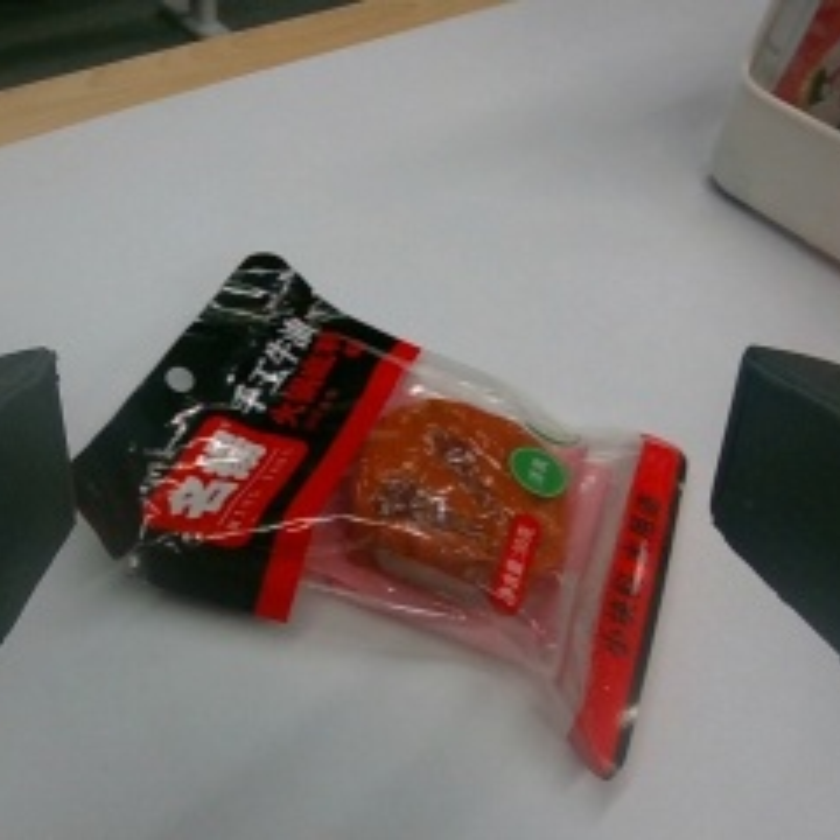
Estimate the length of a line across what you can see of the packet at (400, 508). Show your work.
Real span ≈ 15.2 cm
Opposite edges: (143, 386), (651, 629)
Span in pixels = √((651 - 143)² + (629 - 386)²) = 563 px
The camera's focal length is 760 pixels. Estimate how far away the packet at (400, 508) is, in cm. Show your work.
Depth = focal length · real span / span in pixels = 760 · 15.2 / 563 = 20.5 cm
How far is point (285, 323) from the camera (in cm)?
25.2
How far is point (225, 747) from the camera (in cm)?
17.4
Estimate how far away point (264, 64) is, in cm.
39.9
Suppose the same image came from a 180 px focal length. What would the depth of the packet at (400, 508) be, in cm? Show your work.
Depth = focal length · real span / span in pixels = 180 · 15.2 / 563 = 4.9 cm
